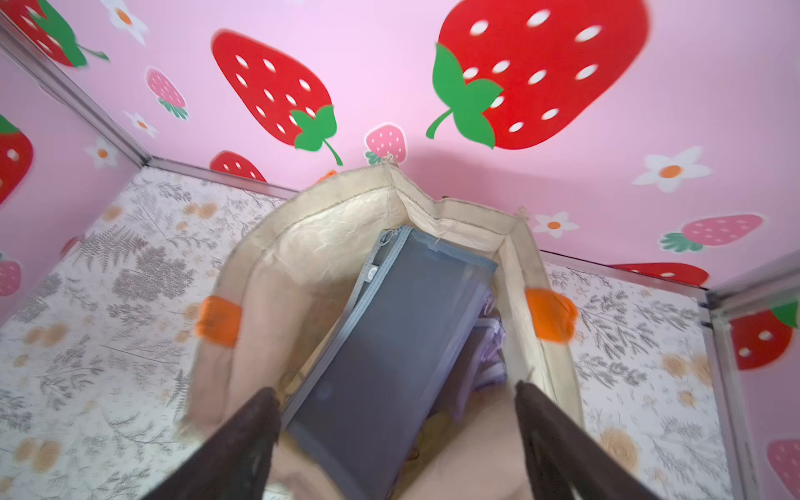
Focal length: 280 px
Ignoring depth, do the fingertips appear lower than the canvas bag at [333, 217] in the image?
Yes

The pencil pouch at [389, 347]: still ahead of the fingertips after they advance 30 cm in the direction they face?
No

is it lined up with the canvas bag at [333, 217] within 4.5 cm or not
No

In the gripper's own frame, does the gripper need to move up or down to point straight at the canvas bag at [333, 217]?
down

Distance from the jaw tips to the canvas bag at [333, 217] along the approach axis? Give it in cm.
23.0

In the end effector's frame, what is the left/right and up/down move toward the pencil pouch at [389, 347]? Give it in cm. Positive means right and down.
-0.8, 13.4

